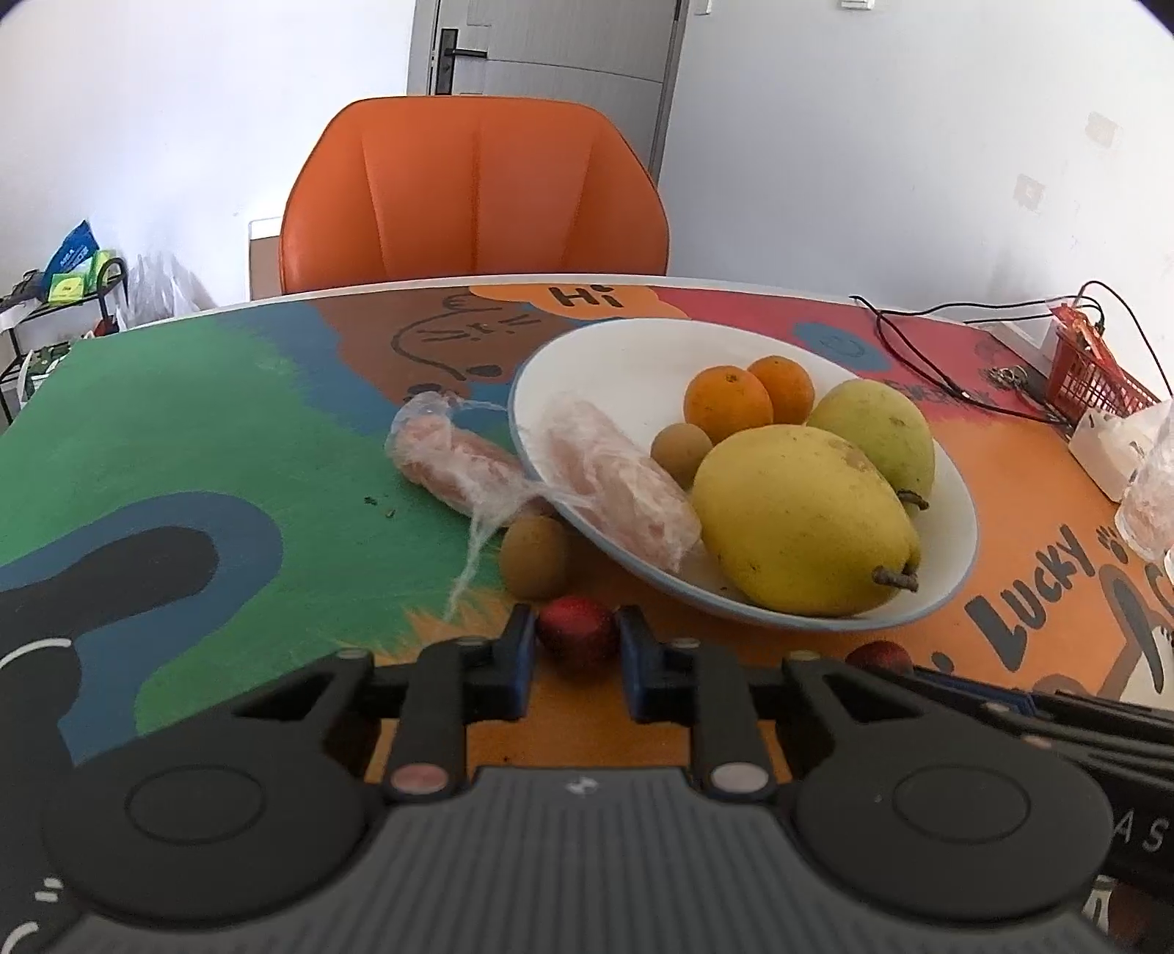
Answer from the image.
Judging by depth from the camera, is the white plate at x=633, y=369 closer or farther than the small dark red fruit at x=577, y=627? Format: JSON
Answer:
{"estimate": "farther"}
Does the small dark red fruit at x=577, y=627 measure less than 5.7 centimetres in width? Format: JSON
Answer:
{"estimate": true}
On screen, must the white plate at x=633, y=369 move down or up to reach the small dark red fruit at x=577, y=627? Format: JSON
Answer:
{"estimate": "down"}
